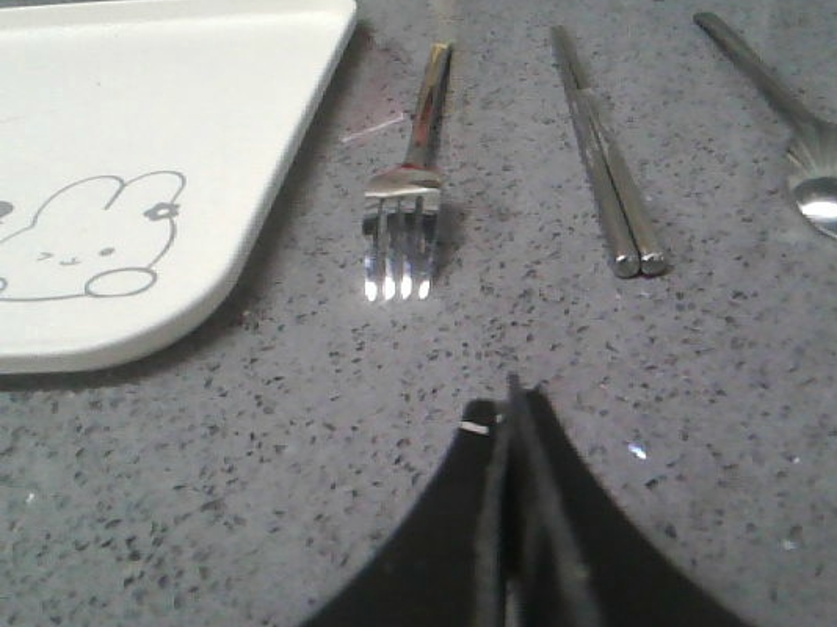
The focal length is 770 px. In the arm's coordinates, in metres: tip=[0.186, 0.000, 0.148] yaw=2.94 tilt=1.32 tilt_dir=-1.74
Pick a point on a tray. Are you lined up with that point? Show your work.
Tray: at (154, 115)
Going straight down, the gripper lands at: (541, 611)
Offset right in the picture ≈ -0.150 m
Offset up in the picture ≈ 0.216 m
Picture right, in the arm's axes = (cos(yaw), sin(yaw)) = (cos(2.94), sin(2.94)) = (-0.980, 0.200)
Picture up, in the arm's axes = (-sin(yaw), cos(yaw)) = (-0.200, -0.980)
Move = offset right × picture right + offset up × picture up = -0.150 × (-0.980, 0.200) + 0.216 × (-0.200, -0.980) = (0.104, -0.242) m
Goal = tip + move = (0.186, 0.000) + (0.104, -0.242) = (0.290, -0.242) m
Distance to move = √(0.104² + (-0.242)²) = 0.263 m
Lined up (within 0.02 m)? 0.263 ≥ 0.02, so no
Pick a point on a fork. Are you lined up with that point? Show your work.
Fork: at (402, 193)
Going straight down, the gripper lands at: (541, 611)
Offset right in the picture ≈ -0.035 m
Offset up in the picture ≈ 0.122 m
Picture right, in the arm's axes = (cos(yaw), sin(yaw)) = (cos(2.94), sin(2.94)) = (-0.980, 0.200)
Picture up, in the arm's axes = (-sin(yaw), cos(yaw)) = (-0.200, -0.980)
Move = offset right × picture right + offset up × picture up = -0.035 × (-0.980, 0.200) + 0.122 × (-0.200, -0.980) = (0.010, -0.127) m
Goal = tip + move = (0.186, 0.000) + (0.010, -0.127) = (0.196, -0.127) m
Distance to move = √(0.010² + (-0.127)²) = 0.127 m
Lined up (within 0.02 m)? 0.127 ≥ 0.02, so no
